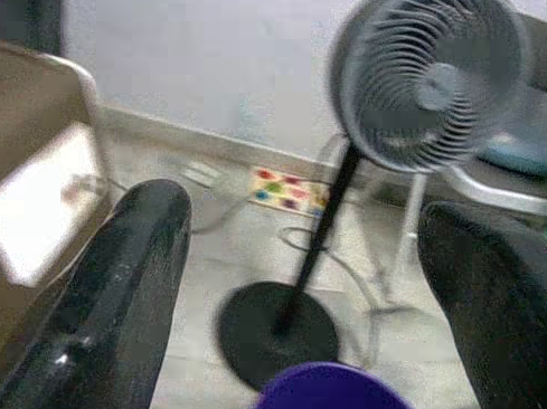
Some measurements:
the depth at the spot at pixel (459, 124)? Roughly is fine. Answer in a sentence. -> The spot at pixel (459, 124) appears at a camera distance of 617 mm.
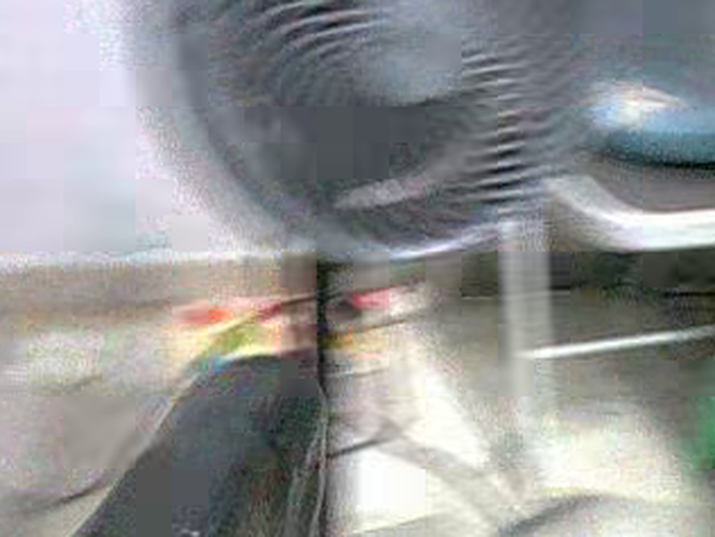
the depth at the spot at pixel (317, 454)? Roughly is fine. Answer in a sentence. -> The spot at pixel (317, 454) appears at a camera distance of 96 mm.
